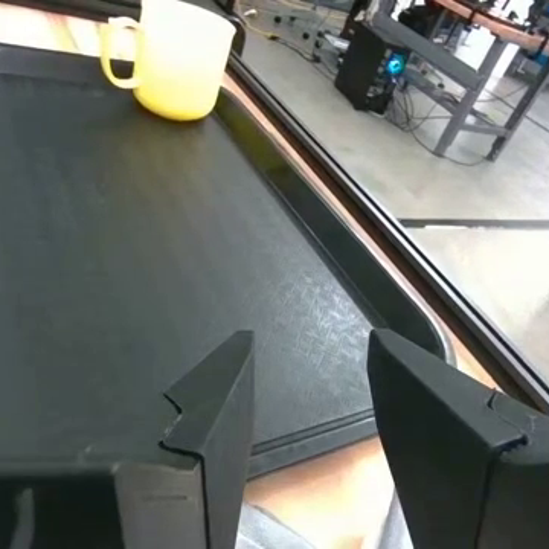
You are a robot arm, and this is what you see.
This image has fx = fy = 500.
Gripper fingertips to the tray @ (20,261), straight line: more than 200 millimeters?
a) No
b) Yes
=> b) Yes
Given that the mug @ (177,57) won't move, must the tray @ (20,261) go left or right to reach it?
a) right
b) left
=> a) right
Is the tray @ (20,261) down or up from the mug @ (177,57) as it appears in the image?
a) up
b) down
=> b) down
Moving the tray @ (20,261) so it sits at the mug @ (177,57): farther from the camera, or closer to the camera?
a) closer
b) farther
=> b) farther
